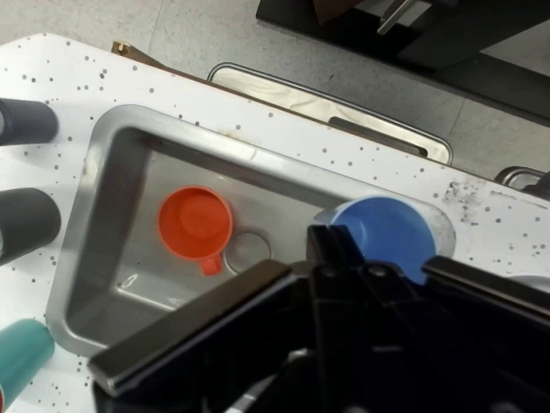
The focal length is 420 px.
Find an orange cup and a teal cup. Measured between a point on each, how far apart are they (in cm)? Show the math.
Orange cup: at (195, 214), depth ≈ 35.8 cm
Teal cup: at (14, 351), depth ≈ 27.8 cm
Offset across the image ≈ 14.0 cm
Depth offset = 35.8 - 27.8 = 8.0 cm
Total distance = √(offset across the image² + depth offset²) = √(14.0² + 8.0²) = 16.1 cm
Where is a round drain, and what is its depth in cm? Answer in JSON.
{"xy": [248, 250], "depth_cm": 36.5}
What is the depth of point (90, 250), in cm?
31.2
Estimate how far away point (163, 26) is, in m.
0.88
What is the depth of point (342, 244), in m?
0.15
